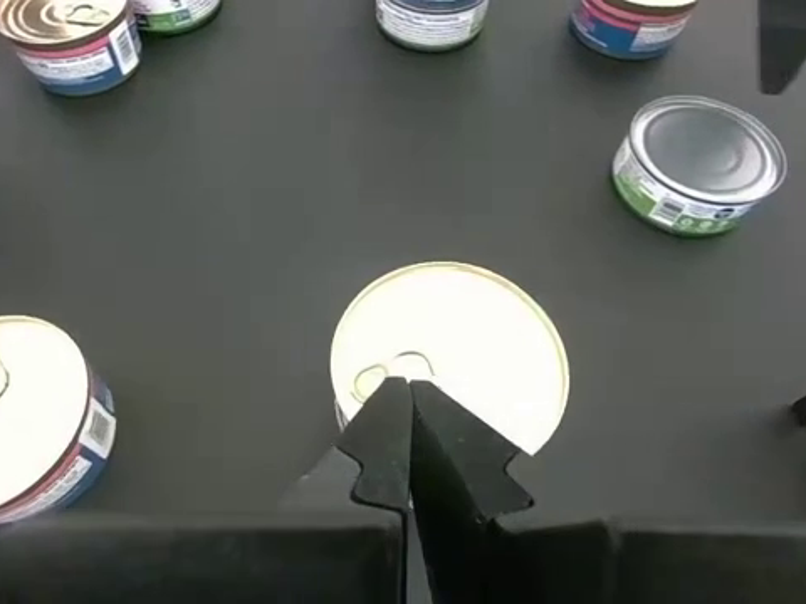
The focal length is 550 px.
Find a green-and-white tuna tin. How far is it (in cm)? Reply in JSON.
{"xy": [699, 166], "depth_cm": 30.3}
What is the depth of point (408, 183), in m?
0.339
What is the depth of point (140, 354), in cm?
27.9
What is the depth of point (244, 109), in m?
0.371
